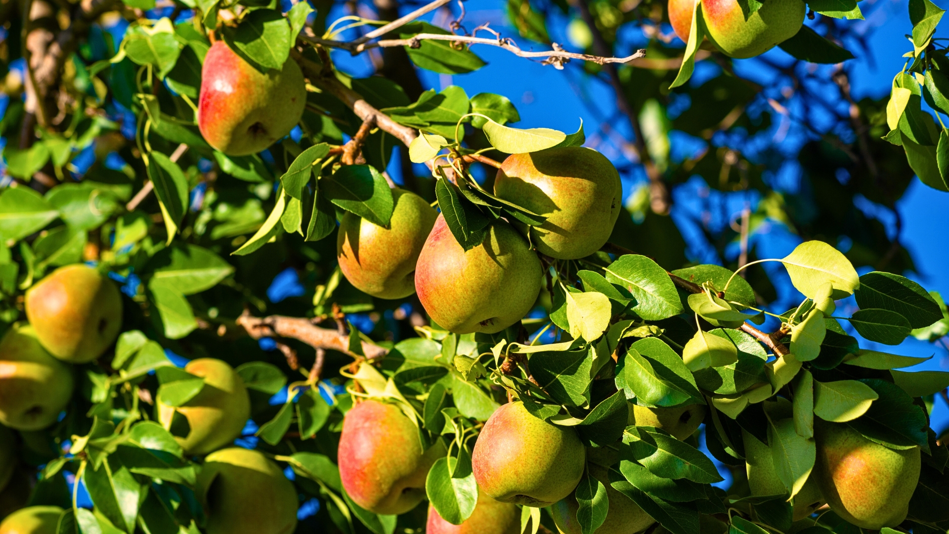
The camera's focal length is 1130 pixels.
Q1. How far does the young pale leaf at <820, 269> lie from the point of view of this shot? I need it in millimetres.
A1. 593 mm

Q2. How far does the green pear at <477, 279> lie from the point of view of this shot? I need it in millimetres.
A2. 592 mm

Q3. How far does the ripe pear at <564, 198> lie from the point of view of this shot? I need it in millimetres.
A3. 599 mm

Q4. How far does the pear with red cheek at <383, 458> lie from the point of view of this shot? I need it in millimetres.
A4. 701 mm

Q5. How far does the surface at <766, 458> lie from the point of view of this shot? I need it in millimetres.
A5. 595 mm

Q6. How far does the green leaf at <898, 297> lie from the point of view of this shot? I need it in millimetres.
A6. 603 mm

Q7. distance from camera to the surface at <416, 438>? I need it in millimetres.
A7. 715 mm

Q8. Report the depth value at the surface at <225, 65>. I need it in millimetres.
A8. 727 mm

